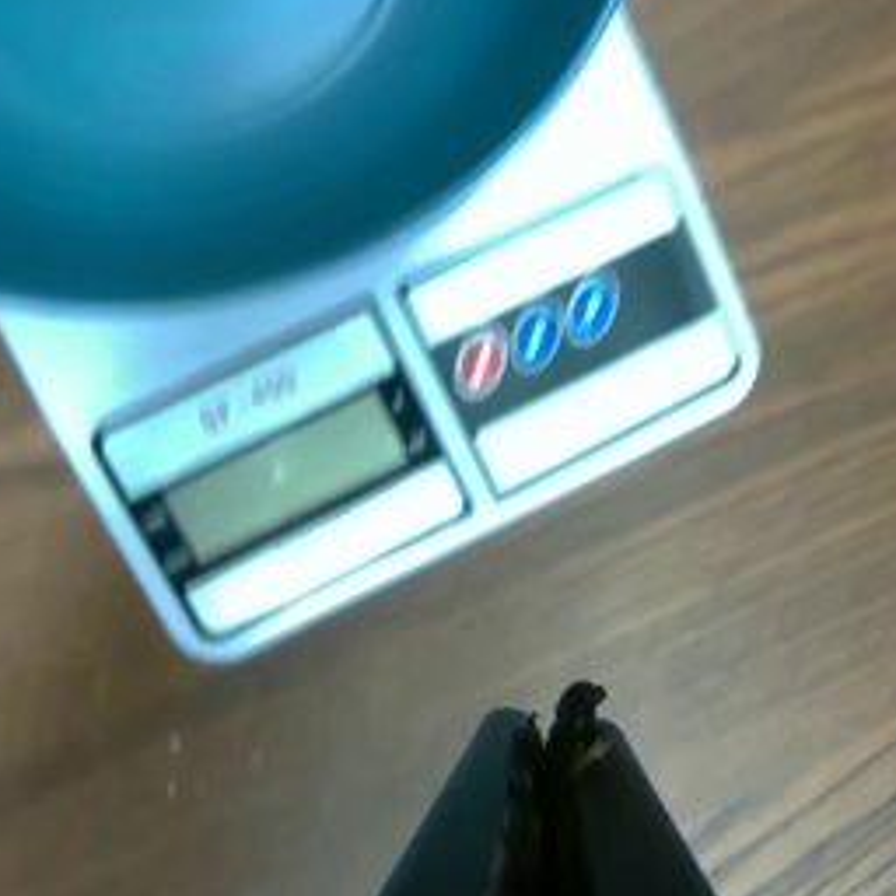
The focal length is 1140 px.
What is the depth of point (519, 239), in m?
0.26
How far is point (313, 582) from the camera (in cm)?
25.9
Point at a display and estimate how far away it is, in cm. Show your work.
Pixel: (337, 453)
Edges: (180, 531), (394, 427)
Size in pixels = √((394 - 180)² + (531 - 427)²) = 238 px
Actual size ≈ 5.2 cm
Distance = focal length × actual size / size in pixels = 1140 × 5.2 / 238 = 24.9 cm
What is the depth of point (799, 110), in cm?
28.9
